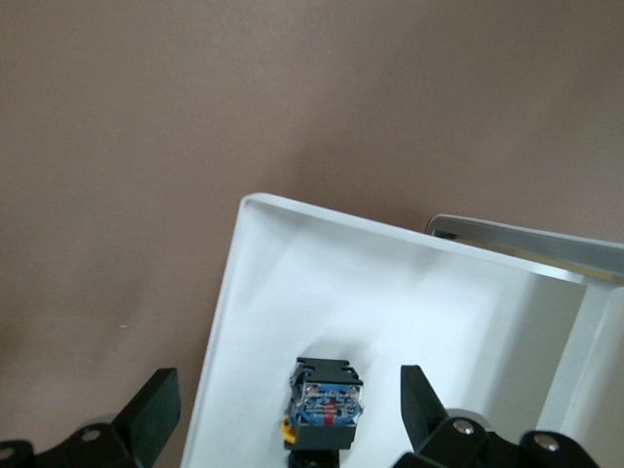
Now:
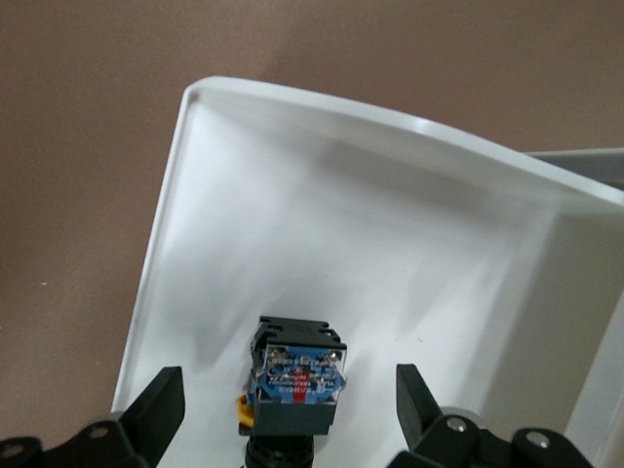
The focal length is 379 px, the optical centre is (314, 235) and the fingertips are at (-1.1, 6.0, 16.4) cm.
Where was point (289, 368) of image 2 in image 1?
[320, 399]
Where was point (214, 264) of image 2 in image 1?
[264, 320]
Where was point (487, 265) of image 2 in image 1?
[474, 319]
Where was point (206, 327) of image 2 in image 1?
[256, 367]
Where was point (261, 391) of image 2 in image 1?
[300, 417]
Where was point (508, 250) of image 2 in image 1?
[490, 307]
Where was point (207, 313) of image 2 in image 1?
[257, 357]
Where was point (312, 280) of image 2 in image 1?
[337, 330]
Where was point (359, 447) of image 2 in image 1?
[375, 459]
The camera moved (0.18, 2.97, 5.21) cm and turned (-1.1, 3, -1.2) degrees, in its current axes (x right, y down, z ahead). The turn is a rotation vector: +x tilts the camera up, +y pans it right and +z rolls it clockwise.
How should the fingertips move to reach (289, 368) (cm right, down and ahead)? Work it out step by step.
Same point in image 1: (320, 399)
Lens distortion: small, but the parallax is too slight for a reliable depth
Depth ≈ 15.1 cm
Right of the camera = (x − centre x) × depth ÷ focal length = (289 − 314) × 15.1 ÷ 379 = -1.0 cm
Down from the camera = (y − centre y) × depth ÷ focal length = (368 − 235) × 15.1 ÷ 379 = 5.3 cm
From the fingertips = (right, down, depth) − fingertips = (-1.0, 5.3, 15.1) − (-1.1, 6.0, 16.4) = (0.1, -0.7, -1.3) cm
If I closed now, would that point be between the fingertips? yes
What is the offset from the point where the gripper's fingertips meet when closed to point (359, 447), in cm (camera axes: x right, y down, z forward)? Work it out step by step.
Same point in image 1: (375, 459)
Lens distortion: small
Corrected for the turn = (375, 459) rotated by (1.1, -3, 1.2) degrees = (350, 449)
Disparity in x = 350 − 359 = -9 px, too small to triangulate
Depth ≈ 20.5 cm
Right of the camera = (x − centre x) × depth ÷ focal length = (359 − 314) × 20.5 ÷ 379 = 2.4 cm
Down from the camera = (y − centre y) × depth ÷ focal length = (447 − 235) × 20.5 ÷ 379 = 11.5 cm
From the fingertips = (right, down, depth) − fingertips = (2.4, 11.5, 20.5) − (-1.1, 6.0, 16.4) = (3.5, 5.5, 4.1) cm
If I closed now, would that point be between the fingertips? no
